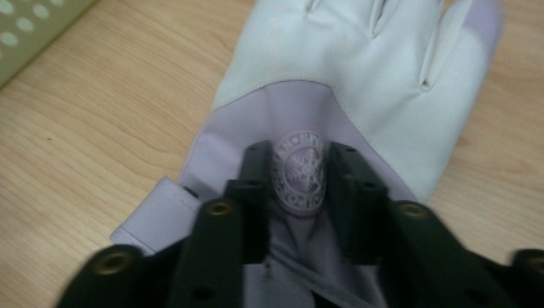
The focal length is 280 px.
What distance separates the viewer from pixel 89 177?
7.01 inches

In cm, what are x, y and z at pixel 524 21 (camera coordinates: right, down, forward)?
(18.0, -9.5, 19.8)

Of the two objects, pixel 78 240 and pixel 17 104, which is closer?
pixel 78 240

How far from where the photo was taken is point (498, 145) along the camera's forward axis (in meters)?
0.17

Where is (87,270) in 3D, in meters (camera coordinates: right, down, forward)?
(-0.035, 0.022, 0.053)

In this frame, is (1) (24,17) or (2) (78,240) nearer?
(2) (78,240)

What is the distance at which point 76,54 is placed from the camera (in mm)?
218

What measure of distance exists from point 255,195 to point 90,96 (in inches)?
7.49

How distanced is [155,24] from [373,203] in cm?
22.6

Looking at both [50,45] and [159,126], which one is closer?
[159,126]

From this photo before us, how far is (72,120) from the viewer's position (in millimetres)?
195

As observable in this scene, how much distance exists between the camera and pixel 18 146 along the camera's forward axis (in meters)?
0.19

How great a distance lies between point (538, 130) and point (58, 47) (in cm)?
34.3

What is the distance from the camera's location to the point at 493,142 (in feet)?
0.55

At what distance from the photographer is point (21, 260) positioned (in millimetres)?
162

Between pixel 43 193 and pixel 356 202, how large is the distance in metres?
0.20

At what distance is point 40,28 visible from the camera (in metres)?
0.21
